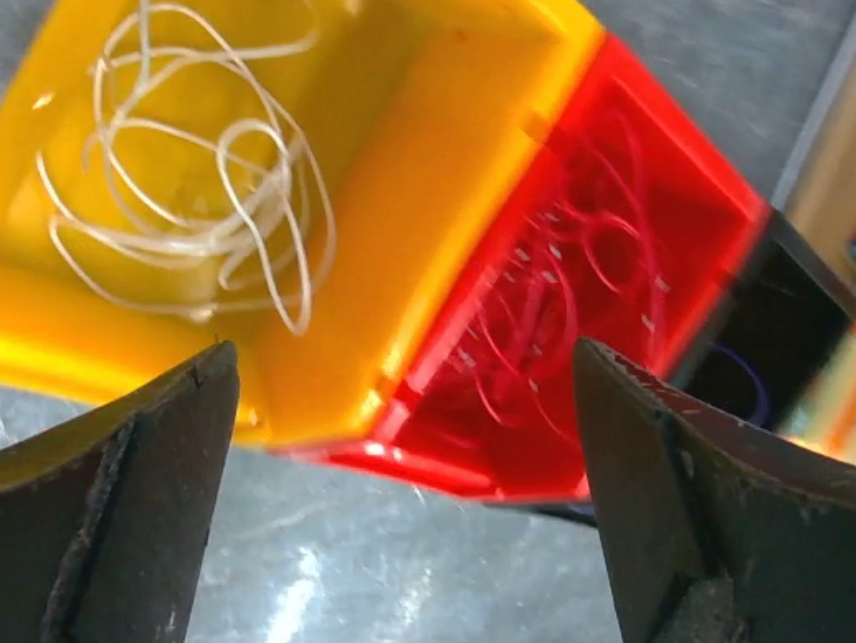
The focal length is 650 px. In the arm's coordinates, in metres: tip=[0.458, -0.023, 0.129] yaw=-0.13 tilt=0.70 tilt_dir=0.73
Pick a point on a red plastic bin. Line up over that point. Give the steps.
Red plastic bin: pixel (620, 240)
Spot straight below the gripper: (269, 240)
Offset right in the picture ≈ 0.125 m
Offset up in the picture ≈ -0.007 m
Picture right, in the arm's axes = (cos(yaw), sin(yaw)) = (cos(-0.13), sin(-0.13)) = (0.992, -0.130)
Picture up, in the arm's axes = (-sin(yaw), cos(yaw)) = (0.130, 0.992)
Move = offset right × picture right + offset up × picture up = 0.125 × (0.992, -0.130) + (-0.007) × (0.130, 0.992) = (0.123, -0.023) m
New position = tip + move = (0.458, -0.023) + (0.123, -0.023) = (0.581, -0.046) m
Length of the move = √(0.123² + (-0.023)²) = 0.125 m
Already lined up (within 0.02 m)? 0.125 ≥ 0.02, so no
